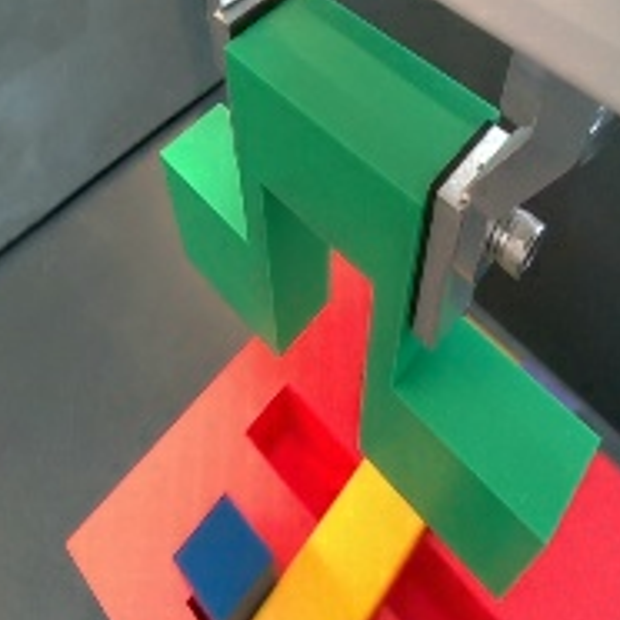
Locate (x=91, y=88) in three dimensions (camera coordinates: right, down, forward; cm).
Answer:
(-18.9, -14.4, 45.6)

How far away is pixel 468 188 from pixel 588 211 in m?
0.232

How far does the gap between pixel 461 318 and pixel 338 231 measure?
0.052 m

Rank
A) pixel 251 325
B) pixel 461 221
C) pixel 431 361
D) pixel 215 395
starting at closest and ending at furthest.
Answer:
1. pixel 461 221
2. pixel 431 361
3. pixel 251 325
4. pixel 215 395

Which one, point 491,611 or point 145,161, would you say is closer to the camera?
point 491,611

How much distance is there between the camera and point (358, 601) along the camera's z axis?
229 mm

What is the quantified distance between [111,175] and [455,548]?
1.312 ft

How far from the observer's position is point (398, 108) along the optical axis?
0.122 meters

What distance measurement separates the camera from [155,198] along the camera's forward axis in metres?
0.452

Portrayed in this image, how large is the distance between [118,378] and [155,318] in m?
0.044

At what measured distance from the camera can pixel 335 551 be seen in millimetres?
238

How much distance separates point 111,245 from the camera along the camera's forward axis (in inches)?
16.86

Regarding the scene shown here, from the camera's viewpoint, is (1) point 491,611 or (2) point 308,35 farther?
(1) point 491,611

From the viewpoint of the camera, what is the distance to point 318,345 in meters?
0.321

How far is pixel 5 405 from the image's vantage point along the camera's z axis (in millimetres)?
363

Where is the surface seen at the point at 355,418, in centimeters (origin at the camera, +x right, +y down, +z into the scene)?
(2.6, 4.7, 30.0)

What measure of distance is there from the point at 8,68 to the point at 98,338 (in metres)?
0.187

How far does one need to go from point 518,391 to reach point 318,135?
0.268ft

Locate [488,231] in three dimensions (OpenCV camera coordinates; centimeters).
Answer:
(3.8, -1.3, 11.1)

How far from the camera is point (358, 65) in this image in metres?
0.130

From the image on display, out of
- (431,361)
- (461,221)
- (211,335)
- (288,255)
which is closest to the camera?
(461,221)

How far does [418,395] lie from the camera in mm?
151

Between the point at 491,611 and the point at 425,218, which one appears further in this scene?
the point at 491,611
